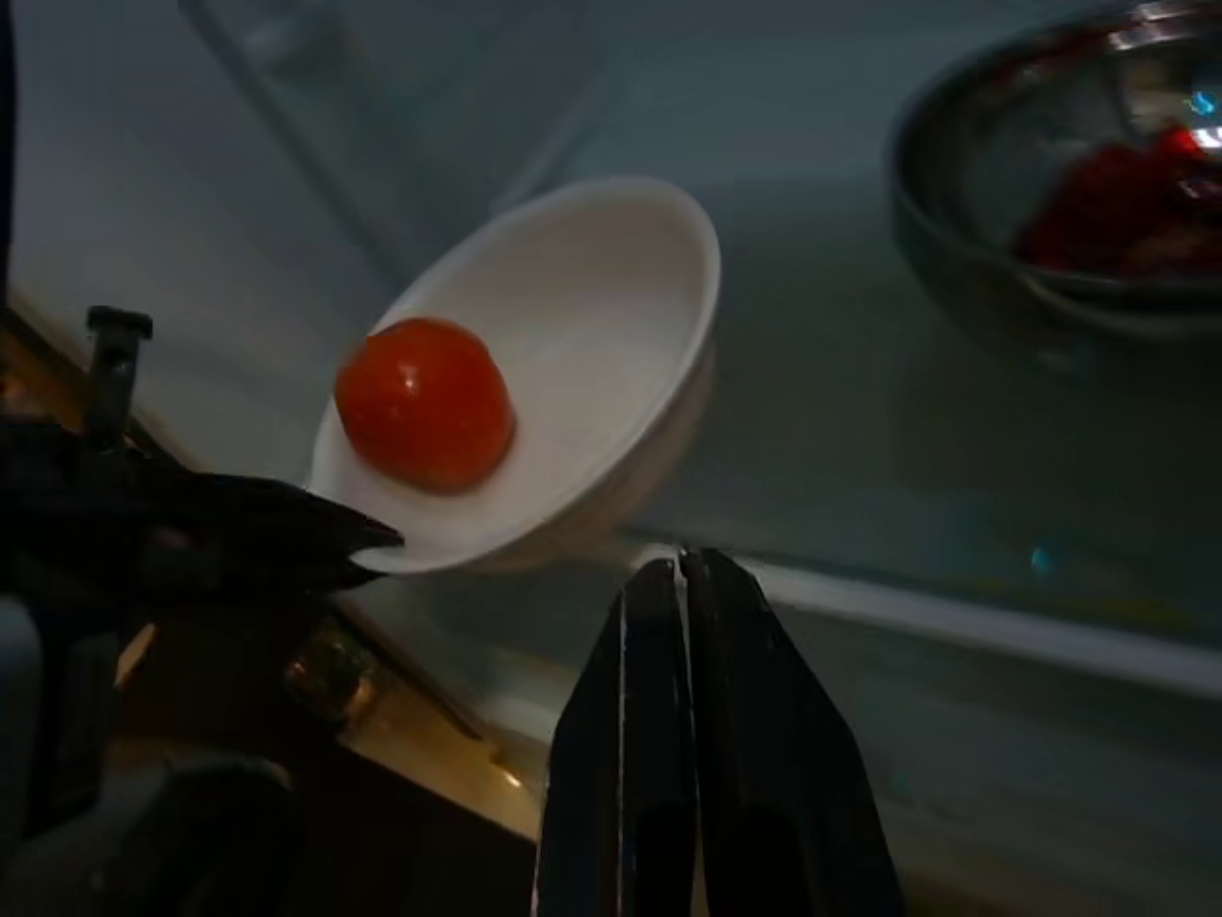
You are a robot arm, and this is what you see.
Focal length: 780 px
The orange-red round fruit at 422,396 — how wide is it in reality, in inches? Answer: ~2.1 inches
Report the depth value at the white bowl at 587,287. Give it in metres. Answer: ~0.284 metres
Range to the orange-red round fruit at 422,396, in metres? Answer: ~0.243 metres
